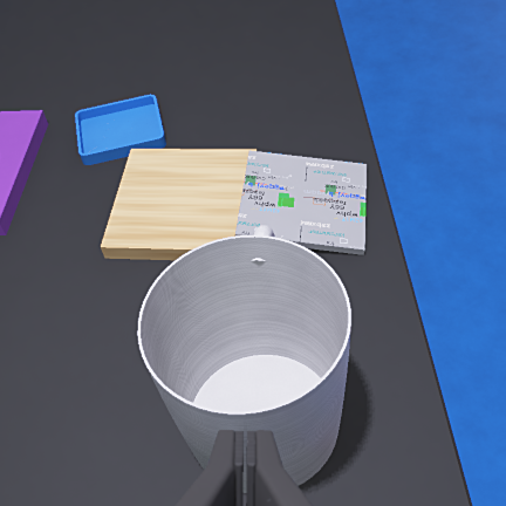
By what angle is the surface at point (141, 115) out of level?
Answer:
about 0°
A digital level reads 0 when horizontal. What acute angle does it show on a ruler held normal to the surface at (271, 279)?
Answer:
about 2°
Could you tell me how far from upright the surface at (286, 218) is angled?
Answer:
about 81°
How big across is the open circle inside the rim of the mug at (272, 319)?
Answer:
about 3.7 in
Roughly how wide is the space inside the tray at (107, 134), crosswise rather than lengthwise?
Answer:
about 2.0 in
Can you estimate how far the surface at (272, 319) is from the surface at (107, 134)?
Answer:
about 9.9 in
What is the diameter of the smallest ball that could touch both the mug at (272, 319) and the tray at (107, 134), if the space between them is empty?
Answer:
about 7.1 in
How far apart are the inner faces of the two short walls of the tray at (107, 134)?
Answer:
about 2.5 in
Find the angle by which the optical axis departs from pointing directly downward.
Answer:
about 40°
